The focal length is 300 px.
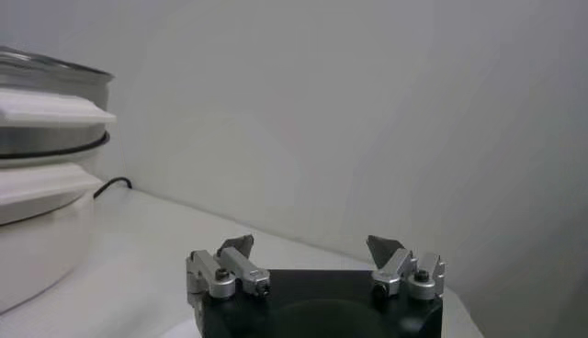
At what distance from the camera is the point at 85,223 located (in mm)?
335

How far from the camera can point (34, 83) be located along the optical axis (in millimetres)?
228

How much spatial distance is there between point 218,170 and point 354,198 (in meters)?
0.25

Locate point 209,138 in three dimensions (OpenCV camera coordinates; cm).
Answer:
(-16.1, -5.8, 54.6)

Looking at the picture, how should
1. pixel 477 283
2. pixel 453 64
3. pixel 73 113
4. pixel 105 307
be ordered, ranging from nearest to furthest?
1. pixel 73 113
2. pixel 105 307
3. pixel 453 64
4. pixel 477 283

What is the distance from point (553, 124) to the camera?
17.21 inches

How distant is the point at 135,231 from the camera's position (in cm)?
44.7

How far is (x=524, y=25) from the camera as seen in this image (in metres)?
0.42

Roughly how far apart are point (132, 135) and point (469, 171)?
602 mm

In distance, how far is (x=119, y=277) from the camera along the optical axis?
0.34 meters

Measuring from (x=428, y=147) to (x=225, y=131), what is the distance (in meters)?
0.34

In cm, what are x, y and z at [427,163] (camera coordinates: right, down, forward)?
(20.8, -1.0, 48.0)

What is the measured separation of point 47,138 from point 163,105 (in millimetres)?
329

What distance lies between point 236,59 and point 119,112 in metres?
0.26

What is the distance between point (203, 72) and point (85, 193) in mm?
294

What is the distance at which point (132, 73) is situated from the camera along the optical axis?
56.6cm

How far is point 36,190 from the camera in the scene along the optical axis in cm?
22.2

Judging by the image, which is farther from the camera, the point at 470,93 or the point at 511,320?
the point at 511,320

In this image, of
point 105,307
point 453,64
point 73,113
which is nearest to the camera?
point 73,113

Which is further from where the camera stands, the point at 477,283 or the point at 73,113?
the point at 477,283

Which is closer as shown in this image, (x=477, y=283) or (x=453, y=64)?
(x=453, y=64)

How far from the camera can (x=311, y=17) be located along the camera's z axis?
1.569ft

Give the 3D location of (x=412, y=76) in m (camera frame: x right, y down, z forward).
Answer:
(0.177, -0.144, 0.460)
